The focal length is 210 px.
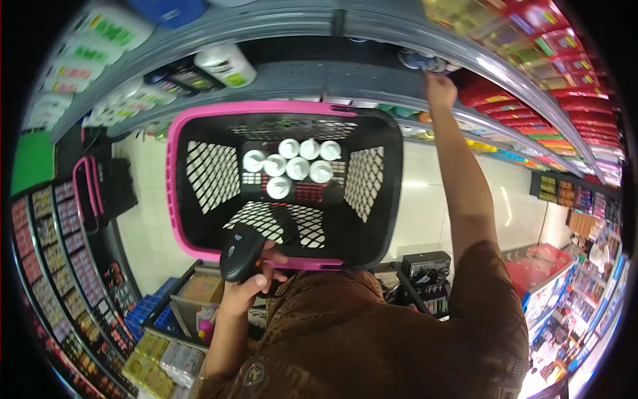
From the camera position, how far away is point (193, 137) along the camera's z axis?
512 mm

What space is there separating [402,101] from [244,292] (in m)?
0.629

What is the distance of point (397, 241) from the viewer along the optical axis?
63.78 inches

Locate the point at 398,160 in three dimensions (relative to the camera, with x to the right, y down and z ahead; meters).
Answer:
(0.168, -0.112, 0.423)

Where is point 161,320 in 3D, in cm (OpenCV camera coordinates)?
(-104.6, 70.9, 86.5)

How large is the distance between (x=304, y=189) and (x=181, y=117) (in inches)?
23.10

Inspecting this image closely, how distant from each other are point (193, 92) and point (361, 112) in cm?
45.7

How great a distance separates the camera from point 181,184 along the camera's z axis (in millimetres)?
436

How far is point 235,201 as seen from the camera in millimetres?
780

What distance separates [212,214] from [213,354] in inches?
17.66

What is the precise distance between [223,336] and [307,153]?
55.5cm

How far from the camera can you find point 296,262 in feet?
1.572

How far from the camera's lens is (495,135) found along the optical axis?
69.7 centimetres

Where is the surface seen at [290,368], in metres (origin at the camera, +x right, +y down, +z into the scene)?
(-0.042, 0.205, 0.205)

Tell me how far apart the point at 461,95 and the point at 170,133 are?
2.761 ft

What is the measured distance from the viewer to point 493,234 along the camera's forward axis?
0.258 metres

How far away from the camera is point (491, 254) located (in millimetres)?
206

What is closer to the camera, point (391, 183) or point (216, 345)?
point (216, 345)

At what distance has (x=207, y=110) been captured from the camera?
0.389 meters
